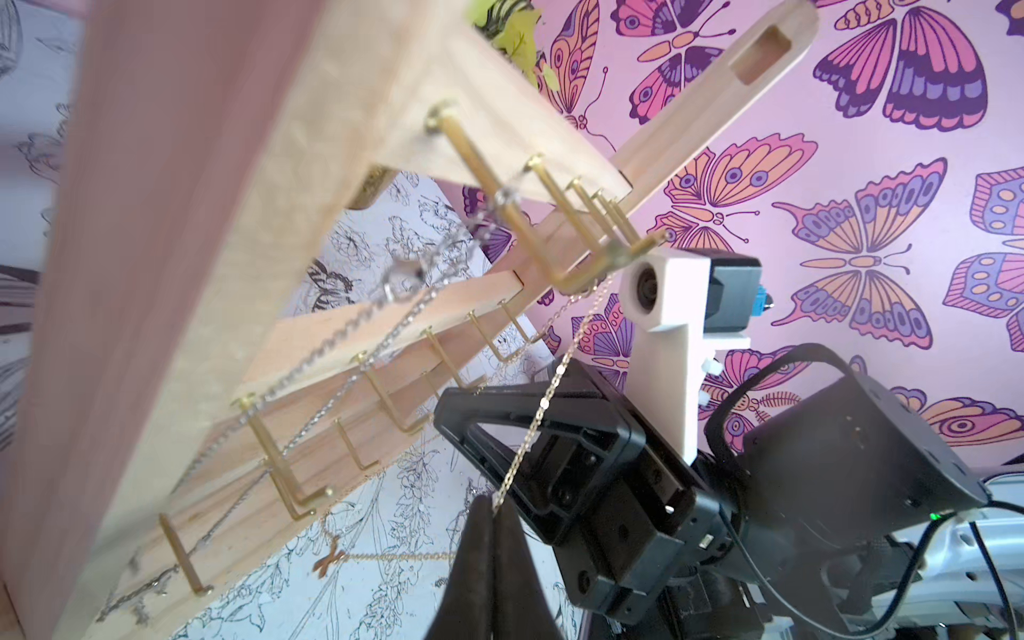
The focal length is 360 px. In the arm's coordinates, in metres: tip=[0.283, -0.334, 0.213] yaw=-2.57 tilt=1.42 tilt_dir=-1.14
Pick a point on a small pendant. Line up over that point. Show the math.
Small pendant: pixel (332, 560)
Spot straight below the gripper: below the image
Error right in the image ≈ 0.039 m
Error up in the image ≈ 0.050 m
Image right, in the arm's axes = (cos(yaw), sin(yaw)) = (cos(-2.57), sin(-2.57)) = (-0.841, -0.541)
Image up, in the arm's axes = (-sin(yaw), cos(yaw)) = (0.541, -0.841)
Move = error right · image right + error up · image up = 0.039 · (-0.841, -0.541) + 0.050 · (0.541, -0.841) = (-0.006, -0.063) m
Goal = tip + move = (0.283, -0.334) + (-0.006, -0.063) = (0.277, -0.397) m
Distance to move = √((-0.006)² + (-0.063)²) = 0.063 m
Already lined up (within 0.02 m)? 0.063 ≥ 0.02, so no
